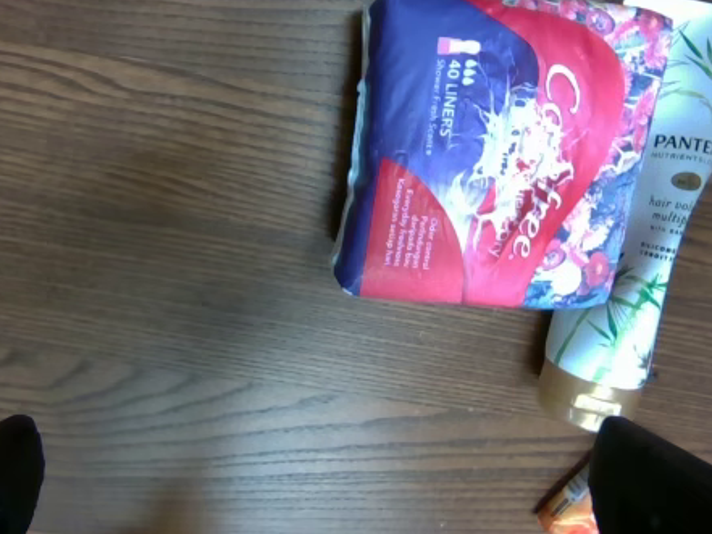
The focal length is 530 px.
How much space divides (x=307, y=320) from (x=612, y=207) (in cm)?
15.9

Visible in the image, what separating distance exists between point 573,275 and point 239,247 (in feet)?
0.53

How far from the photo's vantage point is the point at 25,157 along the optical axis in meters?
0.25

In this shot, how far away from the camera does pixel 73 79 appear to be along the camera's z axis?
0.24 m

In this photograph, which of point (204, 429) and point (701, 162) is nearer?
point (701, 162)

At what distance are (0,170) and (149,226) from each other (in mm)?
80

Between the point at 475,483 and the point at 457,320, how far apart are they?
0.366 feet

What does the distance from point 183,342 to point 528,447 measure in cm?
22.0

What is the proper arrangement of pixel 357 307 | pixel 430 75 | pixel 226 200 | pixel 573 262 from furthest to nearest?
pixel 357 307 → pixel 226 200 → pixel 573 262 → pixel 430 75

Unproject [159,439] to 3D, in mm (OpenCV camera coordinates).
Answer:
(-117, 102, 302)

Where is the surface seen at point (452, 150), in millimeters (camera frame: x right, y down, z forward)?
(39, -48, 220)

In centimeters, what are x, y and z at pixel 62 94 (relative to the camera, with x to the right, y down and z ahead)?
(-14.5, -8.6, 24.5)

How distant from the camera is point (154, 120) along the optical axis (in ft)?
0.83

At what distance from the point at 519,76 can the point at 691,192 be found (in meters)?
0.10

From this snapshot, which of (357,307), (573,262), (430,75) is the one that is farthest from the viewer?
(357,307)

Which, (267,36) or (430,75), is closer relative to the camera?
(430,75)

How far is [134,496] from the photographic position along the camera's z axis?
1.017 ft

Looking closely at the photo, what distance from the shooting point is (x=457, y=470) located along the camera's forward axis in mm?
333

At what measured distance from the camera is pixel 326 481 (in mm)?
324

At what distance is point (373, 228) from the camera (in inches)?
9.00

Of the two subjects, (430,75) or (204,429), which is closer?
(430,75)

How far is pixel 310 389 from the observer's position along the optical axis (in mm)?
306

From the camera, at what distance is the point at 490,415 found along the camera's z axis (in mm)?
325
